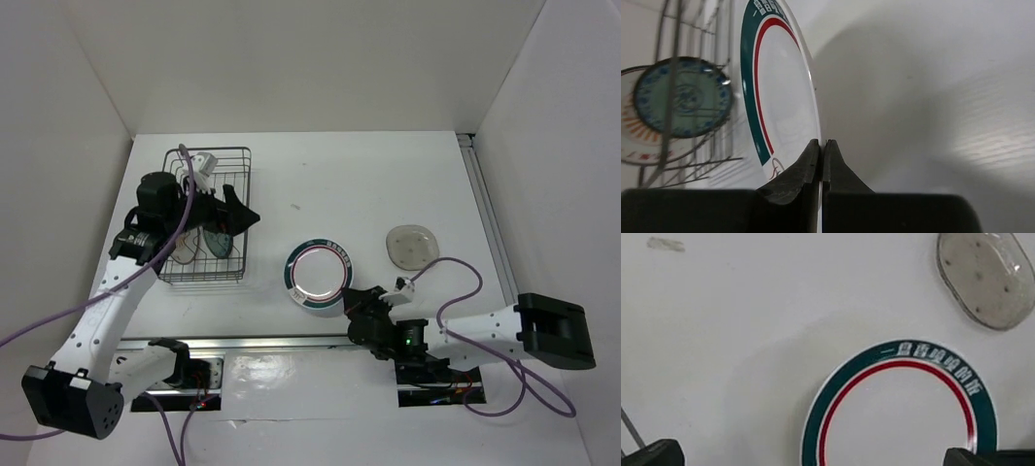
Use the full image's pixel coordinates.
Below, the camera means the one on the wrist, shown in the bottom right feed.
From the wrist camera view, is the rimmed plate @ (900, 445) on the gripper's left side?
no
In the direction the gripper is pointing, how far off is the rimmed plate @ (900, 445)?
7.1 in
